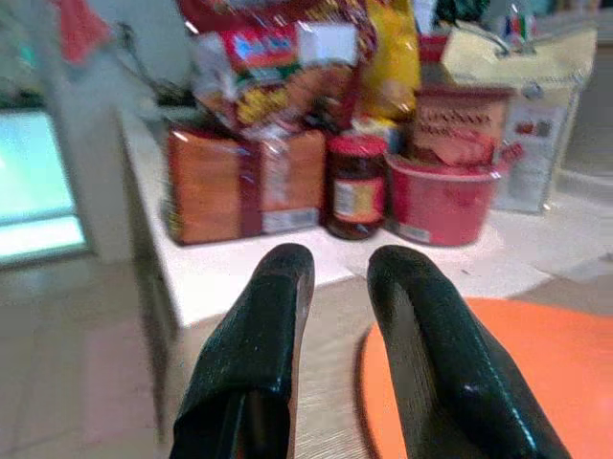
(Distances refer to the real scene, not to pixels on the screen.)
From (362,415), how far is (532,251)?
30.6 cm

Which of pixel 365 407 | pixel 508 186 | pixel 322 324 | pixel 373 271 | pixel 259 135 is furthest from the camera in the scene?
pixel 508 186

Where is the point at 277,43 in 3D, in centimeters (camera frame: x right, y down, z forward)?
(-3.2, -18.5, 37.7)

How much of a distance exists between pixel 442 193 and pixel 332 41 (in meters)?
0.191

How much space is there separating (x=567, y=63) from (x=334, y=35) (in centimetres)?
28.0

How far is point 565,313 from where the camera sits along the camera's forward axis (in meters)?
0.292

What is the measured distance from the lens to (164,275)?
0.380 metres

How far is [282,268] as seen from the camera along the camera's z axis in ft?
0.280

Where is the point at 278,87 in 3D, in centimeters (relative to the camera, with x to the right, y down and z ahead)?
(-3.2, -14.7, 39.2)

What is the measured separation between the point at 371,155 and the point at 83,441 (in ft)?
3.412

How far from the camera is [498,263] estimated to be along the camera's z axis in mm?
398

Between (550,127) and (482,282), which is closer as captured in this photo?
(482,282)

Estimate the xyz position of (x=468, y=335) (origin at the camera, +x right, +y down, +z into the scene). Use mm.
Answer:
(26, 17, 62)

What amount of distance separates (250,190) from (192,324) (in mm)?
166

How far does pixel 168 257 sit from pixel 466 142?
0.334 m

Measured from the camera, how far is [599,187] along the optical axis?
0.537 m

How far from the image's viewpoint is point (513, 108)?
1.504ft

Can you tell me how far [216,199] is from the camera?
0.406 m

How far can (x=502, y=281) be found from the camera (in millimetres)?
365

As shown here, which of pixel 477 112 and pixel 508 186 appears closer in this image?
pixel 477 112

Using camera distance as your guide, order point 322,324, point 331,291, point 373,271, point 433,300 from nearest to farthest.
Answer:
point 433,300 → point 373,271 → point 322,324 → point 331,291

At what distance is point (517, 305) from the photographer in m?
0.300

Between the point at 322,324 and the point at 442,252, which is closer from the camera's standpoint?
the point at 322,324
